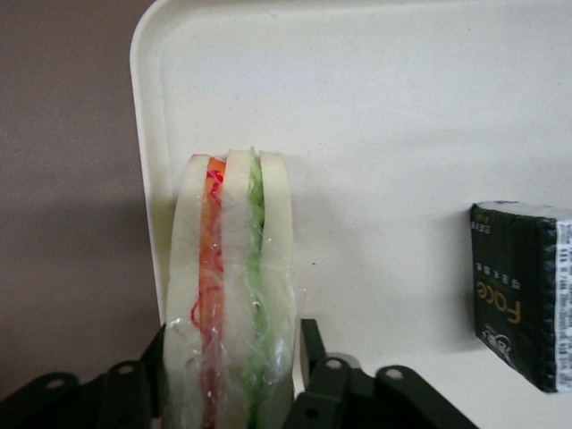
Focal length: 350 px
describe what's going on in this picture a black gripper is positioned around a plastic-wrapped sandwich on a white tray. a dark package with white and gold lettering sits on the right side. the tray rests on a plain brownish surface.
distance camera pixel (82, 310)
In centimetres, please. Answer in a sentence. In this image, the depth of pixel (82, 310) is roughly 19.5cm.
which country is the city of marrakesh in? morocco
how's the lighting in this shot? a bit dim but even
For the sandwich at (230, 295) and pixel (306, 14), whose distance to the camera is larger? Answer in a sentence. Measured from the camera, the farther of the sandwich at (230, 295) and pixel (306, 14) is pixel (306, 14).
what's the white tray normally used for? it's normally used for holding or carrying things like food.
